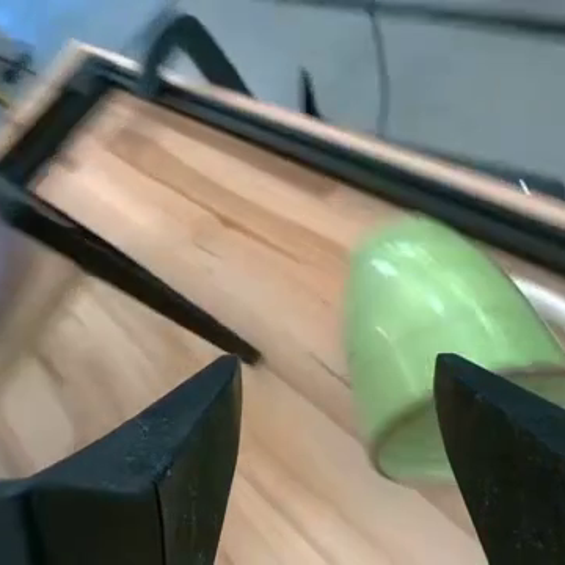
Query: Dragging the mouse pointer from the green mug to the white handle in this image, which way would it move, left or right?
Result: right
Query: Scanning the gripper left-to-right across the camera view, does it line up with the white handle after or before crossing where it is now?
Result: after
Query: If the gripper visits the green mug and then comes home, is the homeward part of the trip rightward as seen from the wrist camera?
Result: no
